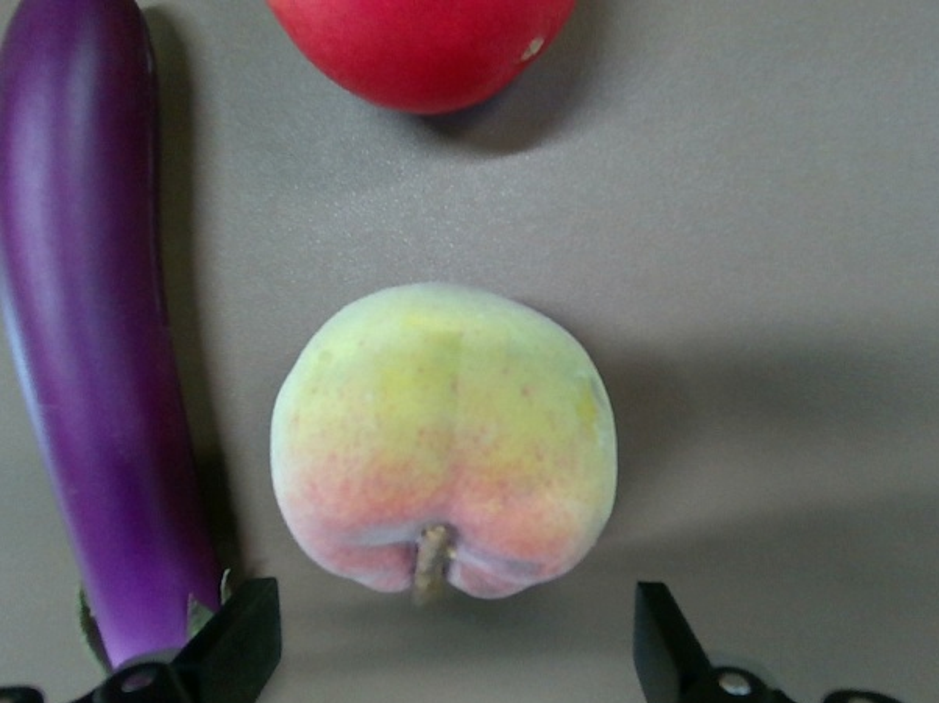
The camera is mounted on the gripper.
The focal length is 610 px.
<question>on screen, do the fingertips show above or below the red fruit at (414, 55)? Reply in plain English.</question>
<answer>The fingertips appear below the red fruit at (414, 55) in the shot.</answer>
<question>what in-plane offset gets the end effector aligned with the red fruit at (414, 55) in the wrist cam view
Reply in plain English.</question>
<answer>Needs 0.3 in to the left and 5.1 in up to point at the red fruit at (414, 55).</answer>
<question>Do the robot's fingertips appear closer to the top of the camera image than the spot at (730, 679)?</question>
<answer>Yes.</answer>
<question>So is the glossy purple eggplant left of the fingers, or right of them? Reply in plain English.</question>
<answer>Left.</answer>
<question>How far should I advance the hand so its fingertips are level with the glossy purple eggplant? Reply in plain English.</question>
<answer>Close to 0.3 in.</answer>
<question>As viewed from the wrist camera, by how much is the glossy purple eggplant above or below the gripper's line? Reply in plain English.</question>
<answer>I'd say 3.0 in up.</answer>
